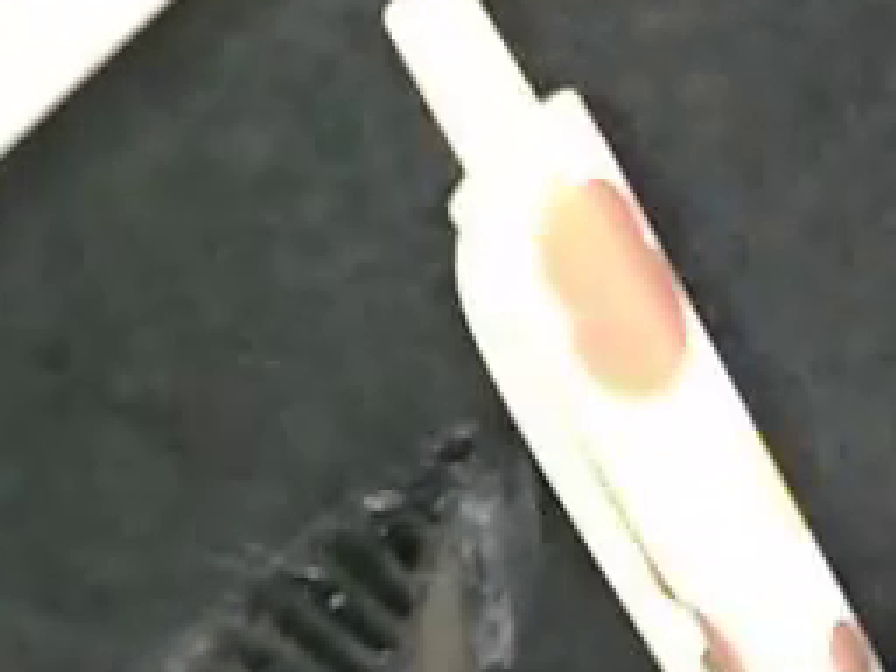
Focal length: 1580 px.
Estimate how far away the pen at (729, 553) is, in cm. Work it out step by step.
Actual size ≈ 1.6 cm
Edges: (626, 608), (802, 515)
Size in the image = √((802 - 626)² + (608 - 515)²) = 199 px
Depth = focal length × actual size / size in the image = 1580 × 1.6 / 199 = 12.7 cm
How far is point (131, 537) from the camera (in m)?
0.123
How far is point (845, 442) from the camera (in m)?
0.123
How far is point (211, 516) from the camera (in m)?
0.122
